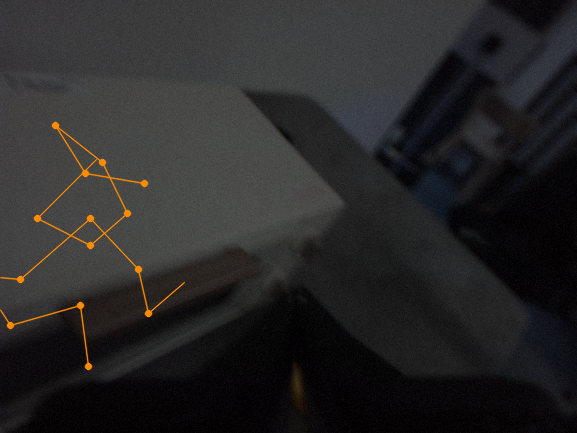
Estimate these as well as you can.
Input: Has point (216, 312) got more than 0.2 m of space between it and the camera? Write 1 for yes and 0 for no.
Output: 1
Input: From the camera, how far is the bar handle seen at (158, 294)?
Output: Around 0.260 m
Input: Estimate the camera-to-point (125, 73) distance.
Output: Around 0.737 m
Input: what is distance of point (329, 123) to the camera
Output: Around 1.071 m
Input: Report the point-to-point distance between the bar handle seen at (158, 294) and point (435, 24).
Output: Around 1.329 m
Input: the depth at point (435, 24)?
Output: Around 1.291 m
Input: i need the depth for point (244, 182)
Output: Around 0.364 m
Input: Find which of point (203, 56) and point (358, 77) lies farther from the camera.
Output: Point (358, 77)
